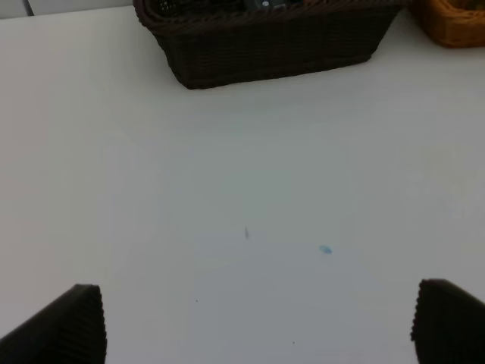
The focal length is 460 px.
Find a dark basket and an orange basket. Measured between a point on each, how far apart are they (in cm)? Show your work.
Dark basket: pixel (216, 43), depth ≈ 49.3 cm
Orange basket: pixel (453, 26), depth ≈ 56.5 cm
Difference across the image ≈ 28.7 cm
Depth difference = 56.5 - 49.3 = 7.2 cm
Distance = sqrt(difference across the image^2 + depth difference^2) = sqrt(28.7^2 + 7.2^2) = 29.6 cm
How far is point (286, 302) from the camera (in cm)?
39.4
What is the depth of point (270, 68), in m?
0.552
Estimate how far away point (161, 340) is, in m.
0.374
